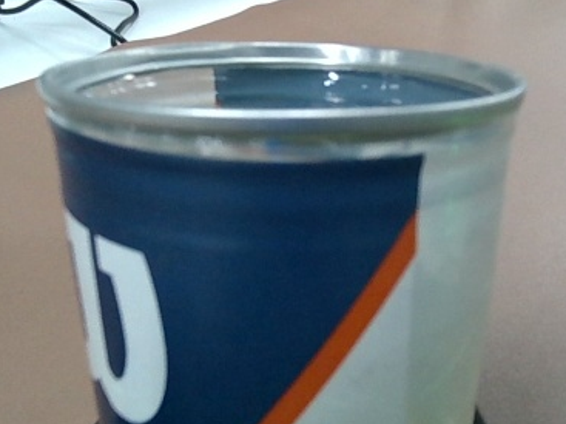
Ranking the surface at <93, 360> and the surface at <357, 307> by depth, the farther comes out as the surface at <93, 360>.
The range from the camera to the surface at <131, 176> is 8.5 centimetres.
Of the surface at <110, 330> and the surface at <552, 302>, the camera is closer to the surface at <110, 330>.
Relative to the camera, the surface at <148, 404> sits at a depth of 9.9 centimetres.
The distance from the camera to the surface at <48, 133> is 49.2 centimetres.
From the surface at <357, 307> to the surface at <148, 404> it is 3.9 centimetres.
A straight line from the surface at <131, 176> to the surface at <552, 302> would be 32.4 centimetres long.
